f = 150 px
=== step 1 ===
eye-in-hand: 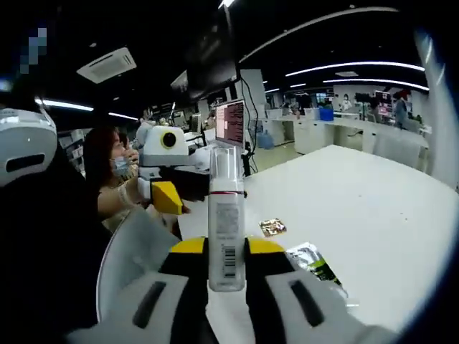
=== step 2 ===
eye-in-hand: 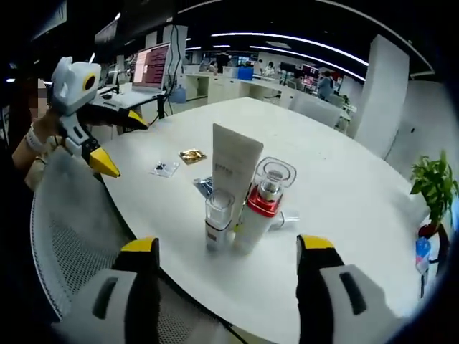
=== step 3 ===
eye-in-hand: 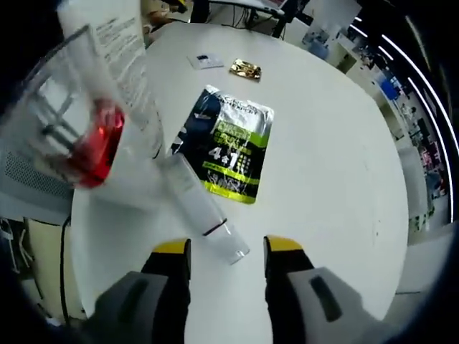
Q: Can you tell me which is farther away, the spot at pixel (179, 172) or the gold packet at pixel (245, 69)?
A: The gold packet at pixel (245, 69) is the more distant one.
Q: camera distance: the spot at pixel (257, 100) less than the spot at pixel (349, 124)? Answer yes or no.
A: Yes.
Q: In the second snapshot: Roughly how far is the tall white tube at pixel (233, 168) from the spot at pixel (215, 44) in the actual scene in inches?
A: The distance is about 238.7 in.
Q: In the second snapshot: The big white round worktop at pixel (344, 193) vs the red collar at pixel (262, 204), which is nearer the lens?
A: The nearer one is the red collar.
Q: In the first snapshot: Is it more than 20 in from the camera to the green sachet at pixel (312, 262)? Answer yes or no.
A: No.
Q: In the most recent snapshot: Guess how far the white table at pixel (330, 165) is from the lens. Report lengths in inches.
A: It's 8.6 in away.
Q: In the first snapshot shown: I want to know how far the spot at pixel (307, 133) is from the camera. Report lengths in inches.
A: Looks like 100.0 in.
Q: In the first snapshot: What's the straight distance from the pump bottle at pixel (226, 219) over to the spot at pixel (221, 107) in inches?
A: Best guess: 31.2 in.
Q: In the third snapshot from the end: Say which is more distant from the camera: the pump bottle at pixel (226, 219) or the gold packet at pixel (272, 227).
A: The gold packet is the farther one.
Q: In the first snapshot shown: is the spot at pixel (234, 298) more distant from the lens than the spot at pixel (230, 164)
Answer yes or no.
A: Yes.
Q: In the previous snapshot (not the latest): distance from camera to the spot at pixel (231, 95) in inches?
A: 101.7 in or so.
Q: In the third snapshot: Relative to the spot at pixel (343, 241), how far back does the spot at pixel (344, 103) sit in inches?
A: It's 5.6 in farther away.
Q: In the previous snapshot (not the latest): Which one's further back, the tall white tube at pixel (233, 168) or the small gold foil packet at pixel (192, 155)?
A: Looks like the small gold foil packet.
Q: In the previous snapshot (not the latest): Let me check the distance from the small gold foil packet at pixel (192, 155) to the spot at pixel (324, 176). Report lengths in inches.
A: 16.3 in or so.
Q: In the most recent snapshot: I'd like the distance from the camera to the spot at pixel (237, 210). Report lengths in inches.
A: Estimated at 6.5 in.
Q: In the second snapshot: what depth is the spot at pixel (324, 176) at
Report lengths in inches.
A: Roughly 16.1 in.
